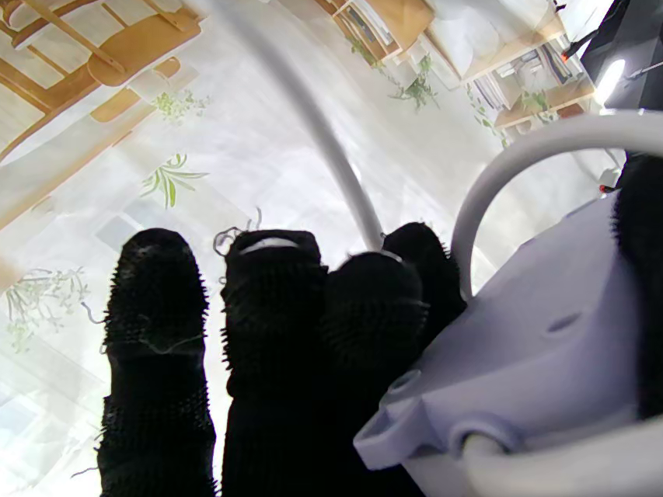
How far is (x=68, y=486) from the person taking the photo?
1.519 feet

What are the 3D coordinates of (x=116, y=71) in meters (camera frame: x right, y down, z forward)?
(-0.281, -0.234, 0.601)

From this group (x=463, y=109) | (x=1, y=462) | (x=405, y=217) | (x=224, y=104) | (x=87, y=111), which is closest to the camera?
(x=1, y=462)

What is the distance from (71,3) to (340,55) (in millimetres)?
397

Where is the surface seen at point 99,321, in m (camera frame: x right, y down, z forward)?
(-0.263, 0.084, 0.511)

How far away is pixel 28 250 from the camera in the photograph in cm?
50.6

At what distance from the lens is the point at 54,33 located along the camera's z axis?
1.924 feet

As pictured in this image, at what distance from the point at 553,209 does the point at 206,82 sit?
794mm

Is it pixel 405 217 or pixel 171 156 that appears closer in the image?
pixel 171 156

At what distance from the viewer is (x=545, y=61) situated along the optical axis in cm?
110.8

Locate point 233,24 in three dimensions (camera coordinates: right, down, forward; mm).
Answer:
(-151, -352, 696)

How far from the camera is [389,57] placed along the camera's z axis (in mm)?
837

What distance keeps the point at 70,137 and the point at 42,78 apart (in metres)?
0.081

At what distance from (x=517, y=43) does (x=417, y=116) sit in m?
0.471

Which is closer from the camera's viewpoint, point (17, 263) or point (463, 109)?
point (17, 263)

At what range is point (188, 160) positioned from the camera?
604 mm

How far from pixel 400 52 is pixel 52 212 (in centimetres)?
66.5

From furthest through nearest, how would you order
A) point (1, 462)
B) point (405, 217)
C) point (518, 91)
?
point (518, 91), point (405, 217), point (1, 462)

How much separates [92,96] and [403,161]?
0.475 m

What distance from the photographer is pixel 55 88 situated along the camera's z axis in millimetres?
566

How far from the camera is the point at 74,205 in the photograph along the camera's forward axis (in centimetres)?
53.7

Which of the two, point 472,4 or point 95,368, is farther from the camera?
point 472,4

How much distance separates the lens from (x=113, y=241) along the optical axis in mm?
542
